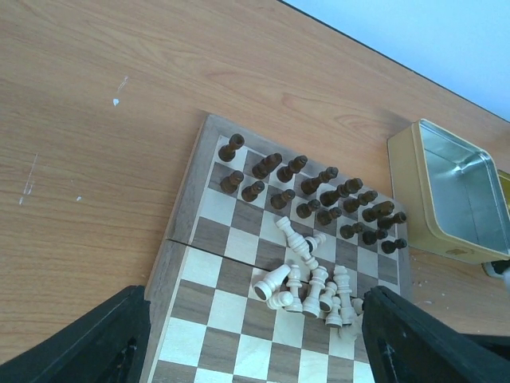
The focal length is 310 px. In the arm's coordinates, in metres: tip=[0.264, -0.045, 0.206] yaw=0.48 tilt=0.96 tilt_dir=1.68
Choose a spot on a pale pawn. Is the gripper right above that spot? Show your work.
Pale pawn: at (264, 287)
Spot straight below the gripper: (154, 324)
Error right in the picture ≈ 0.085 m
Error up in the picture ≈ 0.030 m
Picture right, in the arm's axes = (cos(yaw), sin(yaw)) = (cos(0.48), sin(0.48)) = (0.887, 0.462)
Picture up, in the arm's axes = (-sin(yaw), cos(yaw)) = (-0.462, 0.887)
Move = error right · picture right + error up · picture up = 0.085 · (0.887, 0.462) + 0.030 · (-0.462, 0.887) = (0.062, 0.066) m
Target = tip + move = (0.264, -0.045) + (0.062, 0.066) = (0.326, 0.021) m
Distance to move = √(0.062² + 0.066²) = 0.091 m
Lined up (within 0.02 m)? 0.091 ≥ 0.02, so no
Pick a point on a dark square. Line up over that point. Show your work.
Dark square: at (211, 234)
Spot straight below the gripper: (154, 324)
Error right in the picture ≈ 0.040 m
Error up in the picture ≈ 0.075 m
Picture right, in the arm's axes = (cos(yaw), sin(yaw)) = (cos(0.48), sin(0.48)) = (0.887, 0.462)
Picture up, in the arm's axes = (-sin(yaw), cos(yaw)) = (-0.462, 0.887)
Move = error right · picture right + error up · picture up = 0.040 · (0.887, 0.462) + 0.075 · (-0.462, 0.887) = (0.001, 0.085) m
Target = tip + move = (0.264, -0.045) + (0.001, 0.085) = (0.265, 0.040) m
Distance to move = √(0.001² + 0.085²) = 0.085 m
Lined up before moving (within 0.02 m)? 0.085 ≥ 0.02, so no
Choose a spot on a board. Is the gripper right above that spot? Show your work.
Board: at (233, 230)
Spot straight below the gripper: (154, 324)
Error right in the picture ≈ 0.061 m
Error up in the picture ≈ 0.081 m
Picture right, in the arm's axes = (cos(yaw), sin(yaw)) = (cos(0.48), sin(0.48)) = (0.887, 0.462)
Picture up, in the arm's axes = (-sin(yaw), cos(yaw)) = (-0.462, 0.887)
Move = error right · picture right + error up · picture up = 0.061 · (0.887, 0.462) + 0.081 · (-0.462, 0.887) = (0.017, 0.100) m
Target = tip + move = (0.264, -0.045) + (0.017, 0.100) = (0.281, 0.055) m
Distance to move = √(0.017² + 0.100²) = 0.101 m
Lined up (within 0.02 m)? 0.101 ≥ 0.02, so no
